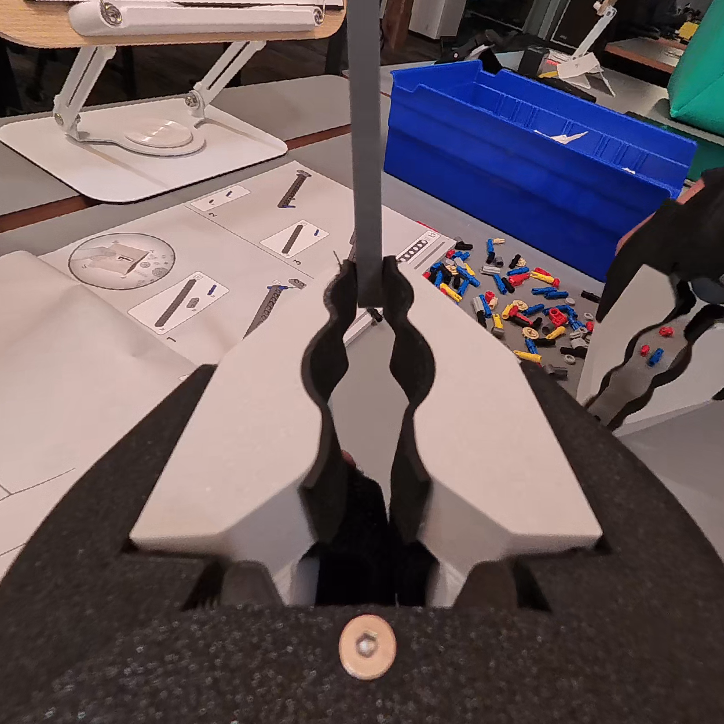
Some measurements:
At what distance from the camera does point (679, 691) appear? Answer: 0.049 meters
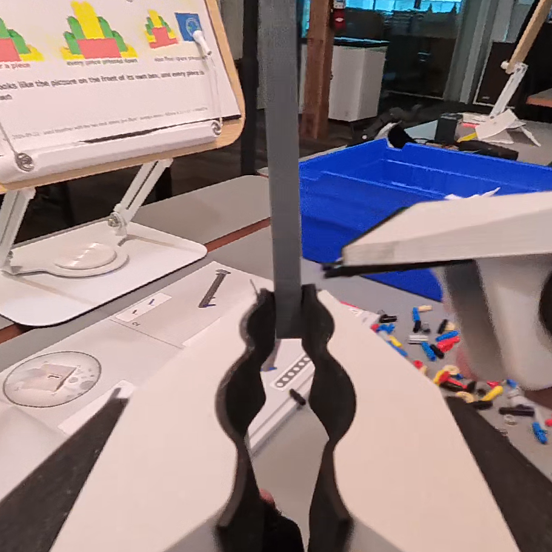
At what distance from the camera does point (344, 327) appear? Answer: 0.116 meters
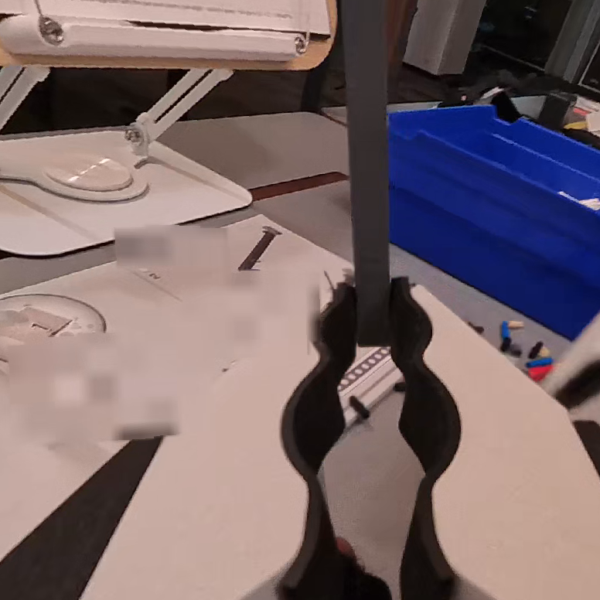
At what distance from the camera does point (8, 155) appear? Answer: 0.521 meters
